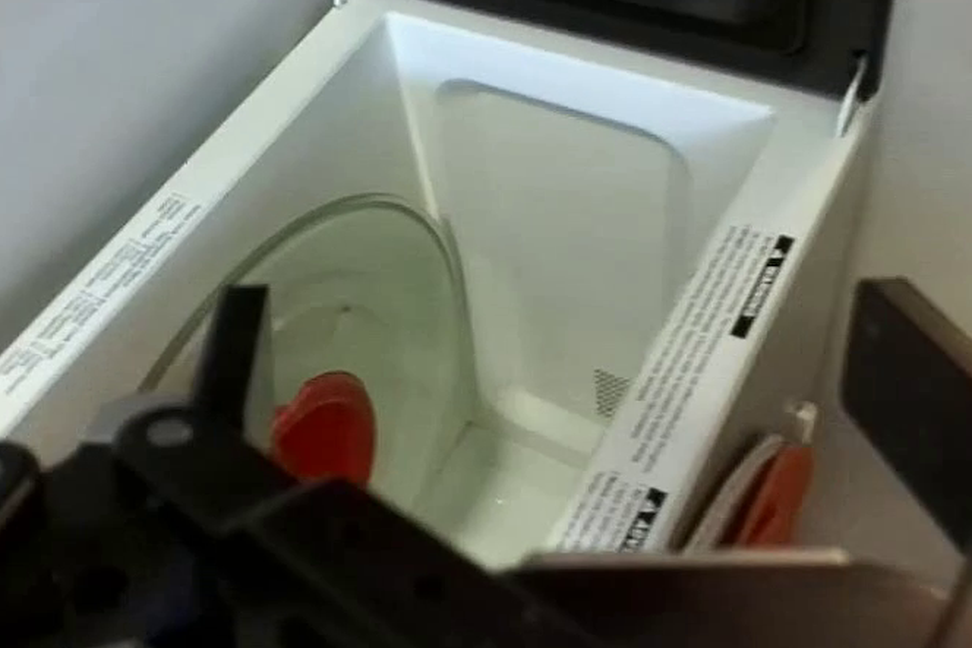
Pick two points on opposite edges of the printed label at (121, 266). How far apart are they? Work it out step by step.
Physical size ~ 11.9 cm
Endpoints: (2, 391), (188, 197)
Size in pixels = sqrt((188 - 2)**2 + (391 - 197)**2) = 269 px
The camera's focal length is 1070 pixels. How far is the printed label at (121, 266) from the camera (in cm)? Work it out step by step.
Distance = focal length * physical size / size in pixels = 1070 * 11.9 / 269 = 47.3 cm
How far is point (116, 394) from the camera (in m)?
0.479
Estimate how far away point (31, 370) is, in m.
0.452
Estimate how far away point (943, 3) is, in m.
0.489
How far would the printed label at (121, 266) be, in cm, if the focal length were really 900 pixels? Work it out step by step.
Distance = focal length * physical size / size in pixels = 900 * 11.9 / 269 = 39.8 cm
